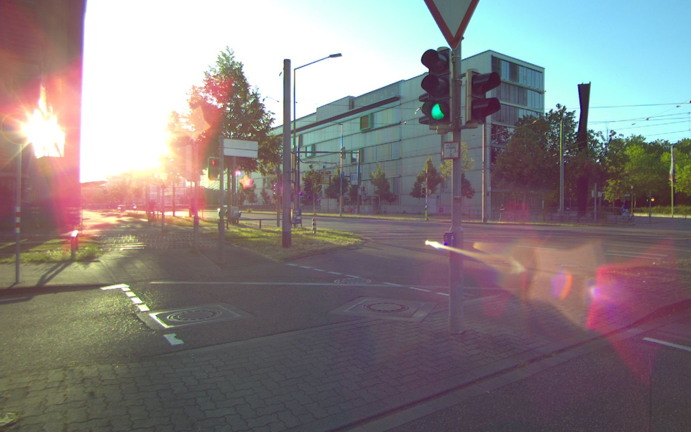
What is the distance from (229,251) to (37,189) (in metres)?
19.3

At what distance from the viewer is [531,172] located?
177ft

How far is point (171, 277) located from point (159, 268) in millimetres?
1426

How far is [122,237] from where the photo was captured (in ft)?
56.2

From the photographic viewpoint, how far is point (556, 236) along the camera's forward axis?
1724cm

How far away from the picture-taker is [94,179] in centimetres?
6830

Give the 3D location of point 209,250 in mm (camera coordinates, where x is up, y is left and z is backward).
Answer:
(-1069, 4472, -13697)

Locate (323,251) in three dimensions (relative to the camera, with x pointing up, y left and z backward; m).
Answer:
(-1.08, 0.72, -13.42)

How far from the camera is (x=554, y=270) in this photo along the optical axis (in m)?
9.40

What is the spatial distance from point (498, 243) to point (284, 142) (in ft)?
27.6

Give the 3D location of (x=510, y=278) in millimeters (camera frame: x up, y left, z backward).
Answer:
(-1202, -3341, -8527)

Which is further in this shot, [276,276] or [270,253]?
[270,253]

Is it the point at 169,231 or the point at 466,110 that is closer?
the point at 466,110

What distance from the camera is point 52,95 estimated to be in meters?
41.0

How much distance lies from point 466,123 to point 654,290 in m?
4.54

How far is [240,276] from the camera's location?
358 inches

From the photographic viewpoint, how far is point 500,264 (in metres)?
10.3

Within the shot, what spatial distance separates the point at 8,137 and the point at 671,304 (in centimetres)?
1177

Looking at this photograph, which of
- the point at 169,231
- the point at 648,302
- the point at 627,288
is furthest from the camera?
the point at 169,231

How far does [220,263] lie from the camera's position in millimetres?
11167

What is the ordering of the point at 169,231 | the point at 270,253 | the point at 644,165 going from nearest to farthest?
the point at 270,253, the point at 169,231, the point at 644,165

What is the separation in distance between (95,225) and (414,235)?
58.5 ft

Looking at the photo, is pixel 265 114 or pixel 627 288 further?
pixel 265 114
